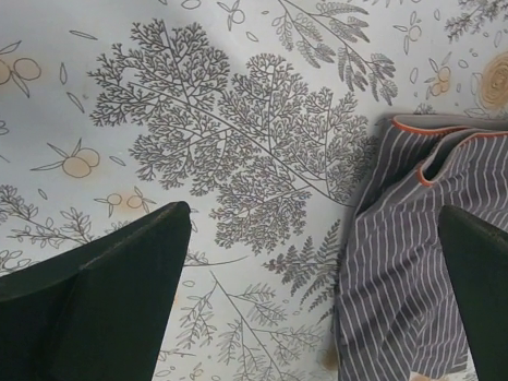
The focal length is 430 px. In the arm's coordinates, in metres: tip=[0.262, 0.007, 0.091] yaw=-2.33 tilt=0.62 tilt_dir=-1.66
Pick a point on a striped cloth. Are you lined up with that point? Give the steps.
Striped cloth: pixel (494, 168)
Spot straight below the gripper: (239, 131)
Gap right in the image ≈ 0.163 m
Gap up in the image ≈ -0.053 m
Image right, in the arm's axes = (cos(yaw), sin(yaw)) = (cos(-2.33), sin(-2.33)) = (-0.688, -0.725)
Image up, in the arm's axes = (-sin(yaw), cos(yaw)) = (0.725, -0.688)
Move = gap right * image right + gap up * image up = 0.163 * (-0.688, -0.725) + (-0.053) * (0.725, -0.688) = (-0.151, -0.082) m
Goal = tip + move = (0.262, 0.007) + (-0.151, -0.082) = (0.111, -0.075) m
Distance to move = sqrt((-0.151)^2 + (-0.082)^2) = 0.172 m
Lined up (within 0.02 m)? 0.172 >= 0.02, so no
